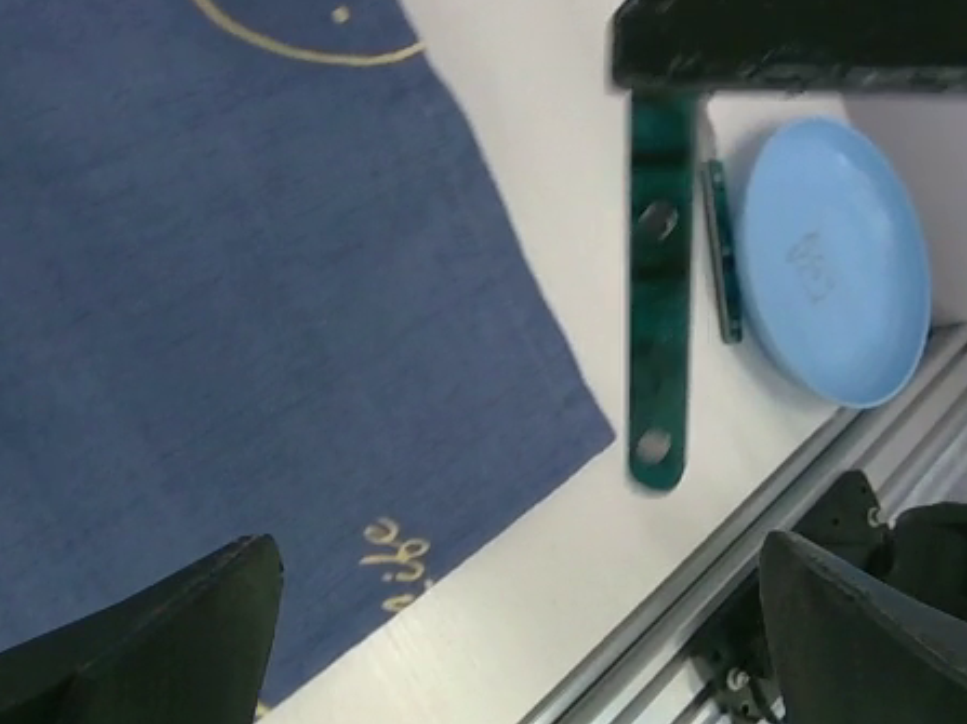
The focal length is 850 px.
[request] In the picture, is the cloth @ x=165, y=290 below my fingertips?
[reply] No.
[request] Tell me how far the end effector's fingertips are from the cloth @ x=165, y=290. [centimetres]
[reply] Around 25.5 cm.
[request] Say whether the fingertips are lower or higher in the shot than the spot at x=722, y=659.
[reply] Higher.
